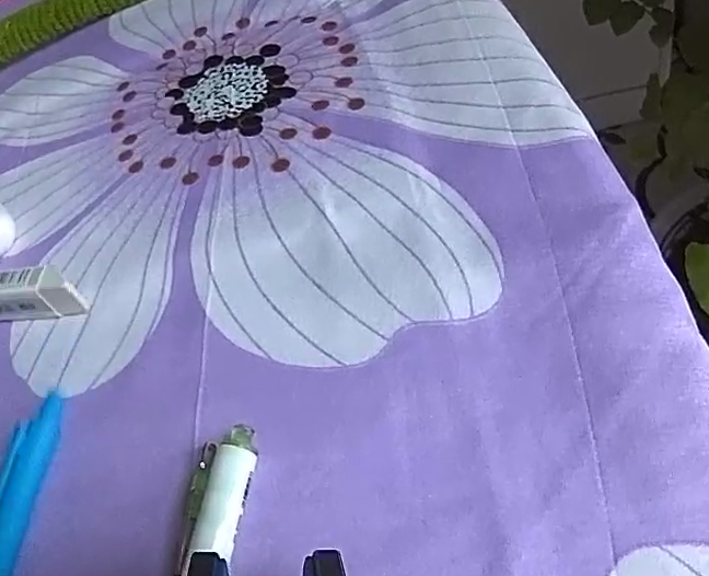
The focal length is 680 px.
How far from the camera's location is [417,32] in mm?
239

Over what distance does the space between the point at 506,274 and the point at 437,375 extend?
34 millimetres

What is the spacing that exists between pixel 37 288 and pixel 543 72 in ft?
0.583

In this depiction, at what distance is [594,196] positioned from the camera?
181 millimetres

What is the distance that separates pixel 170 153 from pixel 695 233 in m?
0.455

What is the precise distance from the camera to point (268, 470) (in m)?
0.156

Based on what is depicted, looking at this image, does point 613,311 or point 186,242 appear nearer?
point 613,311

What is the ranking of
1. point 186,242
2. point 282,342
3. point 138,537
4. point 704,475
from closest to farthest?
1. point 704,475
2. point 138,537
3. point 282,342
4. point 186,242

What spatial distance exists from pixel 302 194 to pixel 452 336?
69 mm

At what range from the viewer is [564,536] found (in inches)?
5.20

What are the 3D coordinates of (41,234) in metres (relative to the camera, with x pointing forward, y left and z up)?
(0.228, 0.113, 0.022)

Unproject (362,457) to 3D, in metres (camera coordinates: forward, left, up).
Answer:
(0.153, -0.002, -0.039)

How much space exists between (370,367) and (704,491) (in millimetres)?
86

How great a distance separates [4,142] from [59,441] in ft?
0.540

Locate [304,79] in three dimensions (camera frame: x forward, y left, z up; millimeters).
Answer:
(240, 17, 77)

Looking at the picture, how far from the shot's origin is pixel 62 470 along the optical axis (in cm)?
16.9

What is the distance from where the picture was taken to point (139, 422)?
0.173 meters

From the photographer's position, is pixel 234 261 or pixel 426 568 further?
pixel 234 261

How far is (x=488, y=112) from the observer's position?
0.683 ft

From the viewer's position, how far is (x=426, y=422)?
0.155m

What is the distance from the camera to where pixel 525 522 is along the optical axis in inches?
5.34

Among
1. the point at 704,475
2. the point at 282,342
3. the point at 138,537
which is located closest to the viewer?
the point at 704,475
